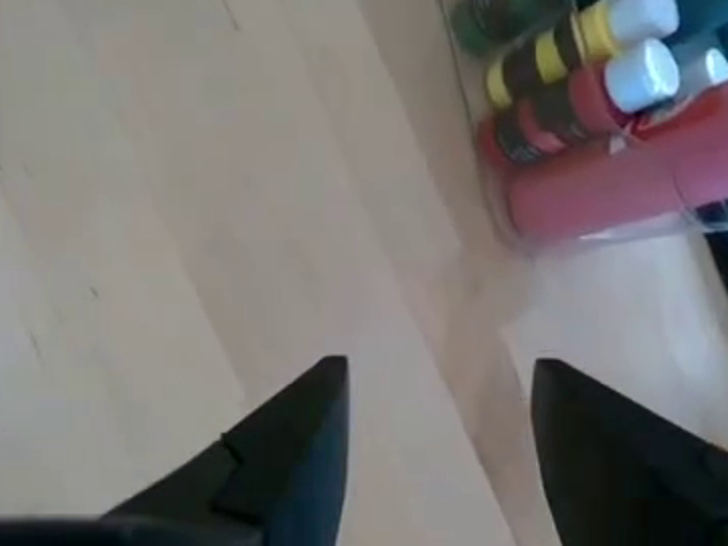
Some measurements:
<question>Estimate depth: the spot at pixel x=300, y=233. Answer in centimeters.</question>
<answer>Close to 28.4 cm.</answer>
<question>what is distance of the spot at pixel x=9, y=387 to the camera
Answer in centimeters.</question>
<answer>The depth is 21.1 cm.</answer>
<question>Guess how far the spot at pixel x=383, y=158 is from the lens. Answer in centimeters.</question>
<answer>It's roughly 31.9 cm from the lens.</answer>
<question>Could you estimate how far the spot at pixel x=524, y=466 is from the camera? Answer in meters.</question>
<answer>Roughly 0.333 m.</answer>
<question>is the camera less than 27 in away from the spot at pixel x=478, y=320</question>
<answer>Yes</answer>
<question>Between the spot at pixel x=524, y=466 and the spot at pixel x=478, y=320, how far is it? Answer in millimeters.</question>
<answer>My estimate is 78 mm.</answer>
